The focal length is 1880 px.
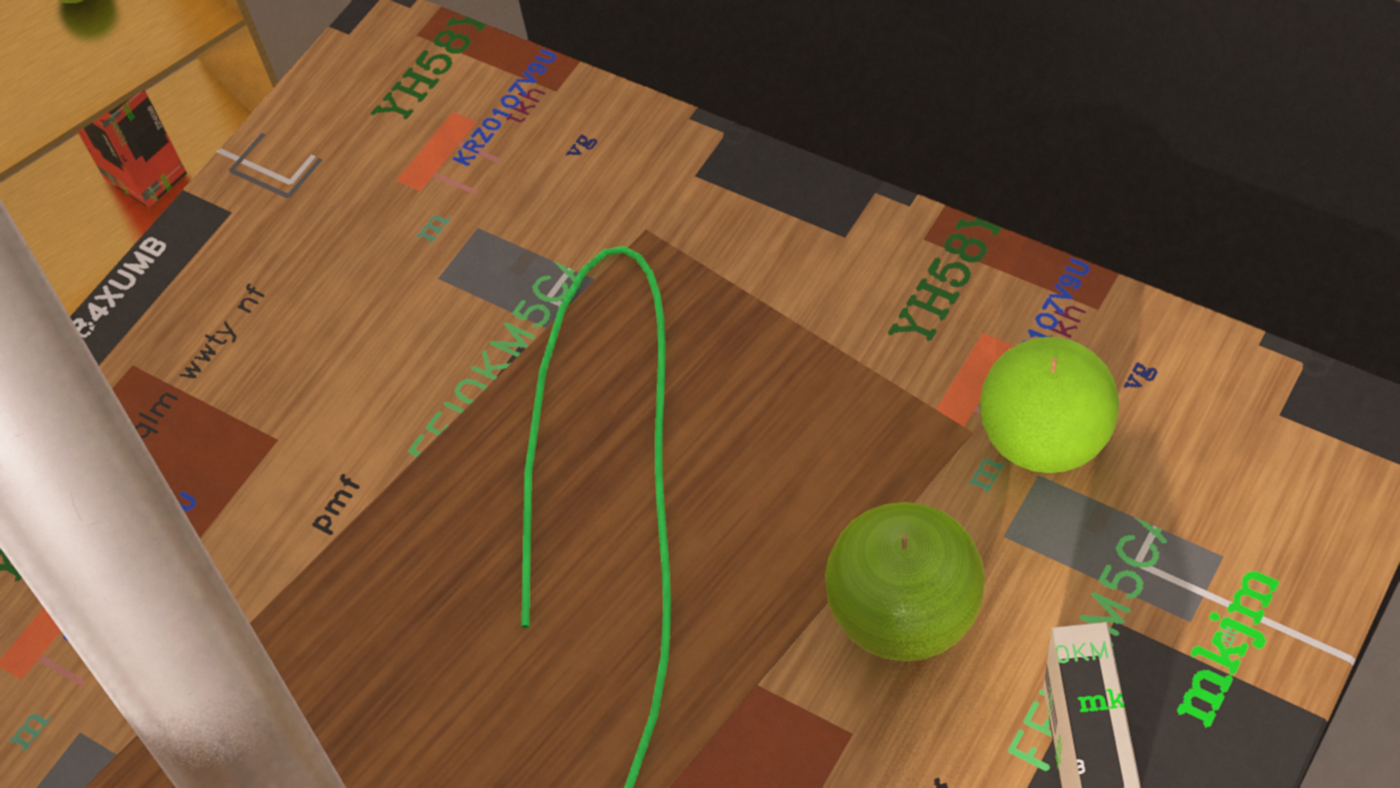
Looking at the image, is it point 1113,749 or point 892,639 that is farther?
point 892,639

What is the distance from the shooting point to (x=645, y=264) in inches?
43.73

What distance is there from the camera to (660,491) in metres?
1.026

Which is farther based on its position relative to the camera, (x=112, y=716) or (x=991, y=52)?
(x=991, y=52)

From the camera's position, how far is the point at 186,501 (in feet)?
3.468

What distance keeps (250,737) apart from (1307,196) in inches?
30.43

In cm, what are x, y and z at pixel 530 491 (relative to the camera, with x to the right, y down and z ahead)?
(-9.3, 5.4, 103.5)

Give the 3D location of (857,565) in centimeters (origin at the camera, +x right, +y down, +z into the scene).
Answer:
(7.7, 8.4, 92.0)

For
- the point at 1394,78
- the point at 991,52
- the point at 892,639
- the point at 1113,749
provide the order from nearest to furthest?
the point at 1113,749, the point at 892,639, the point at 1394,78, the point at 991,52

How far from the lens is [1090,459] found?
991mm

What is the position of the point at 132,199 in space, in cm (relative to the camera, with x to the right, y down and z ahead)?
(-72.7, -24.9, 240.4)

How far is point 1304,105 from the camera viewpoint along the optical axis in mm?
1109

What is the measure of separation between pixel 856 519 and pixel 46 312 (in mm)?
502

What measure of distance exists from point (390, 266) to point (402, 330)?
49 millimetres

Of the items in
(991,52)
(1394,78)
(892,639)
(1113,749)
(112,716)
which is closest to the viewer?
(1113,749)

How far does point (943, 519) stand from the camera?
933 millimetres

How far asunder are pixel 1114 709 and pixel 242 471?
50.3 cm

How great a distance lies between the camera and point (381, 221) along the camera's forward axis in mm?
1153

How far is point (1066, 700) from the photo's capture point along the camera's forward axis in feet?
2.849

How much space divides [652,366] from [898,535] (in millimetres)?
217

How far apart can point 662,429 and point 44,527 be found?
20.46 inches

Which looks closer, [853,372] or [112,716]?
[112,716]

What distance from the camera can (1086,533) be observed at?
99.3cm
